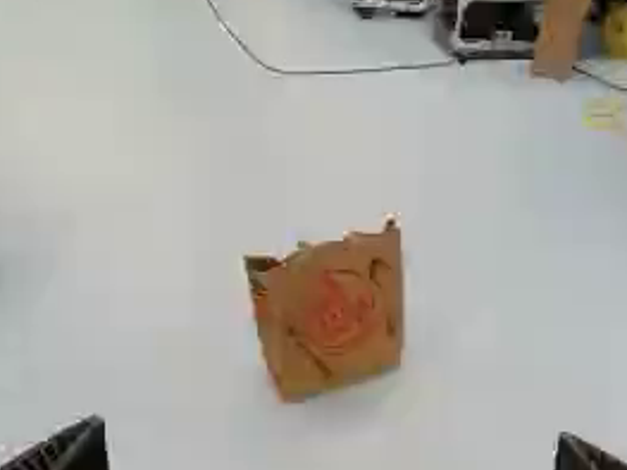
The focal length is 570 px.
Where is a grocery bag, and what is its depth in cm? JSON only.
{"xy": [330, 316], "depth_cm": 123.9}
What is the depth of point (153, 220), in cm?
184.4
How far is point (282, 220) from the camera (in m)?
1.865
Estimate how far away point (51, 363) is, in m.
1.353
